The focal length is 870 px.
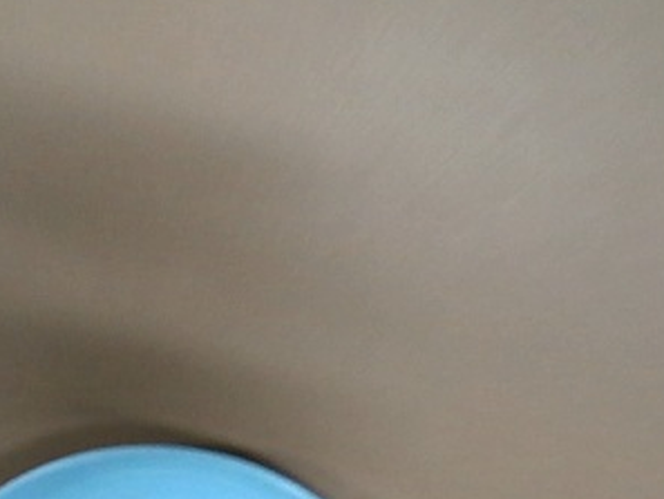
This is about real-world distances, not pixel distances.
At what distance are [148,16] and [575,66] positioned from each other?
0.151 metres

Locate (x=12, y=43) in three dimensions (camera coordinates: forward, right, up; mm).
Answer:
(307, -111, 71)

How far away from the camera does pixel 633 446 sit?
340 mm

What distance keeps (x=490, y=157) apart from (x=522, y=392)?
0.090 m

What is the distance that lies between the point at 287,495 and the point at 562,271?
13.4cm

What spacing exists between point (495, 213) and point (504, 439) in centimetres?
8.8

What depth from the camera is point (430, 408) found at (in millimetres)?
333

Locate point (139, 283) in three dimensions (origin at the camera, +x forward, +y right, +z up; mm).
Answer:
(320, -71, -13)

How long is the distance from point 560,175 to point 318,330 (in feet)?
0.345

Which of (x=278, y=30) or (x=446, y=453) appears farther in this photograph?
(x=446, y=453)

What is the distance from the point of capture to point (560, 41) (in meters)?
0.320

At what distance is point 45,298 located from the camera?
0.318 m

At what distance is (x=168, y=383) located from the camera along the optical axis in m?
0.325

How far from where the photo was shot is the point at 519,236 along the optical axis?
0.327 metres

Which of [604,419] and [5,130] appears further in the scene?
[604,419]

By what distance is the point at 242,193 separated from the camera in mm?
318

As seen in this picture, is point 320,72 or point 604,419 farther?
point 604,419

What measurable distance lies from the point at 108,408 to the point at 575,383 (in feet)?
0.593

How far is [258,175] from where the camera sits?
318 millimetres

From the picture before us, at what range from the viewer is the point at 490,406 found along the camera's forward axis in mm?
334

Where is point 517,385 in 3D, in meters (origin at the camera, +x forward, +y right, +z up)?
(0.334, 0.072, -0.053)
